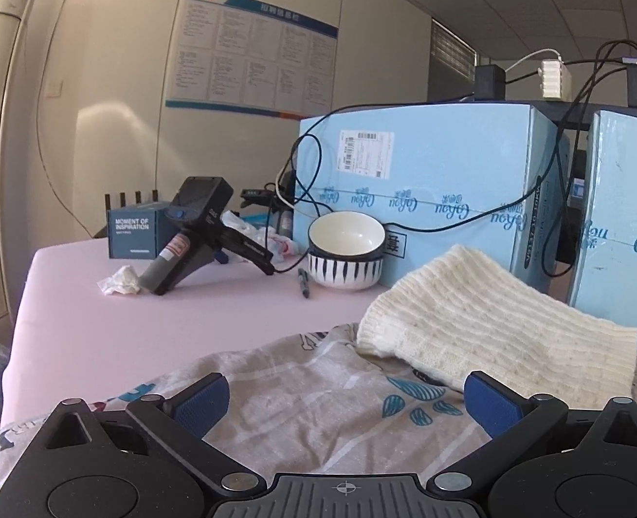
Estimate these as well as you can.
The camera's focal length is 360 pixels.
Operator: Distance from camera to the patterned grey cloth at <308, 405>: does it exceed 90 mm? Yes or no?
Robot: Yes
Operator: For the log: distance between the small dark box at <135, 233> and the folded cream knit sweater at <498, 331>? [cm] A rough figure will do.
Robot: Approx. 62 cm
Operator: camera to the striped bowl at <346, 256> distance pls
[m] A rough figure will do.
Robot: Approx. 0.49 m
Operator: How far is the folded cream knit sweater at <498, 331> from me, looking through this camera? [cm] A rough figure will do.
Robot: Approx. 28 cm
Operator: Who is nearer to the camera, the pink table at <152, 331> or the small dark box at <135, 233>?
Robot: The pink table
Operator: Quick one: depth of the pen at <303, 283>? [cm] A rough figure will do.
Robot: Approx. 52 cm
